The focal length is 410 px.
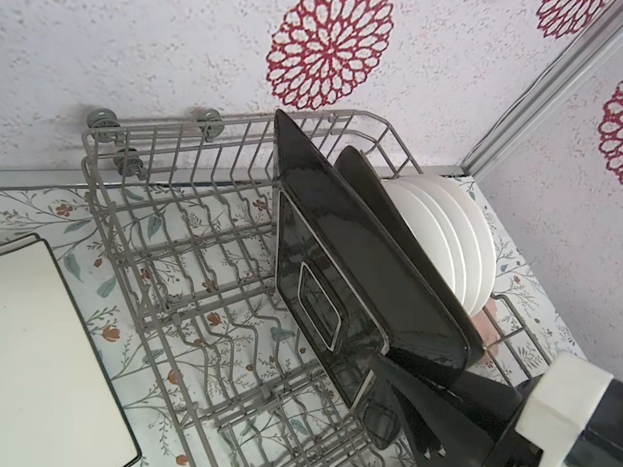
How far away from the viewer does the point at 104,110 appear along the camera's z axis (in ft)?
1.546

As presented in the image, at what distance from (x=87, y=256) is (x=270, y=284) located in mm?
202

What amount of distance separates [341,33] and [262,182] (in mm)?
202

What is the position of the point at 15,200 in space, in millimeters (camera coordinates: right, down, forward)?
(-312, -31, 431)

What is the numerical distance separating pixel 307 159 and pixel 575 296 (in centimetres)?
68.2

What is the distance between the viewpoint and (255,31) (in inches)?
18.94

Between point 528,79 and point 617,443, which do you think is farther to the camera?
point 528,79

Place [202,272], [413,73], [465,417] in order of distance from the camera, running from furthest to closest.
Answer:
[413,73] > [202,272] > [465,417]

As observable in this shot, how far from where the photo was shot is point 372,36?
0.558 metres

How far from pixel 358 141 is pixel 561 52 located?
382 millimetres

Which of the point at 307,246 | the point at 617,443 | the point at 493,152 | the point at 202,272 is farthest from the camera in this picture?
the point at 493,152

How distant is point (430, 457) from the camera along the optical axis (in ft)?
0.804

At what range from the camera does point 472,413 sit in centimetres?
23.6

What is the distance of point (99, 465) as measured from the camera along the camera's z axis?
0.304 m

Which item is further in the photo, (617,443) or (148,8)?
(148,8)

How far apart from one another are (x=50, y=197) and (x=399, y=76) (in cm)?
48.5

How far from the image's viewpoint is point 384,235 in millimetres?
287

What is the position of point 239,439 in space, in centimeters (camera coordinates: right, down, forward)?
(-7.2, 19.2, 39.1)

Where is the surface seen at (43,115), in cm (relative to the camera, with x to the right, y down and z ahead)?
(-28.5, -11.5, 44.4)

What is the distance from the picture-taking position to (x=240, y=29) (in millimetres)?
471

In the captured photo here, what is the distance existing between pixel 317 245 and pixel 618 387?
0.208m

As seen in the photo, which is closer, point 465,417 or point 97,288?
point 465,417

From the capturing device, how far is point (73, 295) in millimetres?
401
